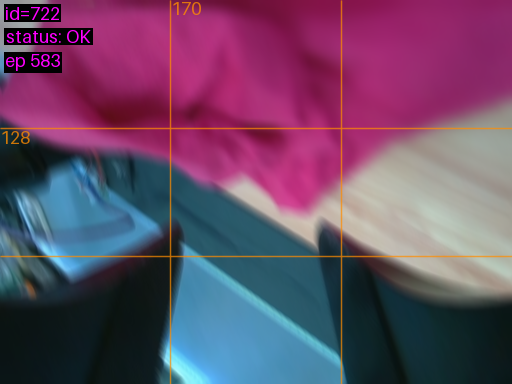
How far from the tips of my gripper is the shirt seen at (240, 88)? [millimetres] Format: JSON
{"answer_mm": 78}
